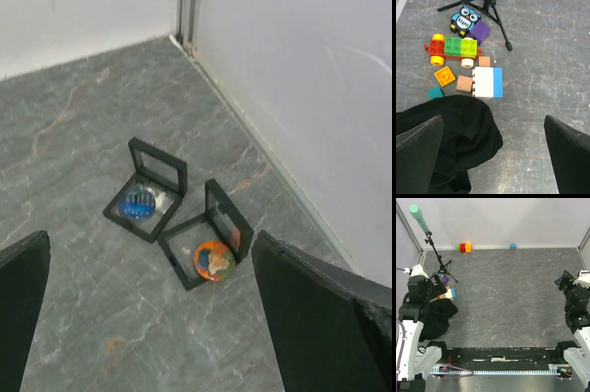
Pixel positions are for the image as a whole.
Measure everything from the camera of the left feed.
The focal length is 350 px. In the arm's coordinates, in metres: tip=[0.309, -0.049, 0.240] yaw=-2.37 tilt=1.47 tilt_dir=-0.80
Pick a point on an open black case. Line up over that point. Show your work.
Open black case: pixel (158, 153)
Where the gripper would land: (160, 345)
Gap right in the image ≈ 0.001 m
Gap up in the image ≈ 0.175 m
Image right, in the arm's axes = (cos(yaw), sin(yaw)) = (cos(-2.37), sin(-2.37)) = (-0.717, -0.697)
Image up, in the arm's axes = (-sin(yaw), cos(yaw)) = (0.697, -0.717)
Move = gap right × image right + gap up × image up = 0.001 × (-0.717, -0.697) + 0.175 × (0.697, -0.717) = (0.121, -0.126) m
Goal = tip + move = (0.309, -0.049) + (0.121, -0.126) = (0.430, -0.175) m
Distance to move = √(0.121² + (-0.126)²) = 0.175 m
Already lined up (within 0.02 m)? 0.175 ≥ 0.02, so no
